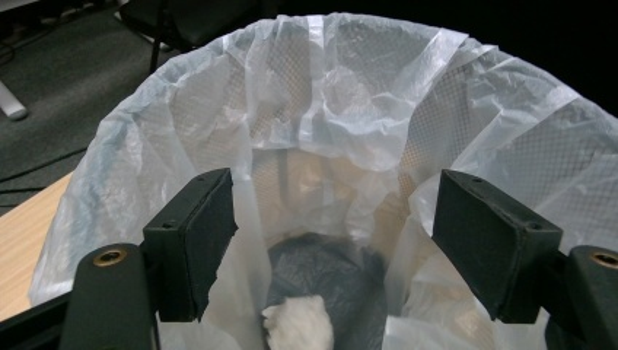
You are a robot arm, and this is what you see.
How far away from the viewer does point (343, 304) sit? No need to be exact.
Roughly 14 in.

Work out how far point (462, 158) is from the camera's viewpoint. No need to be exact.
Roughly 8 in.

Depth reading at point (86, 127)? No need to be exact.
Roughly 53 in.

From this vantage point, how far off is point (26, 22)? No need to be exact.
Roughly 68 in.

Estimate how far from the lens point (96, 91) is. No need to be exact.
Roughly 58 in.

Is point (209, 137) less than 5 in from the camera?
Nope.

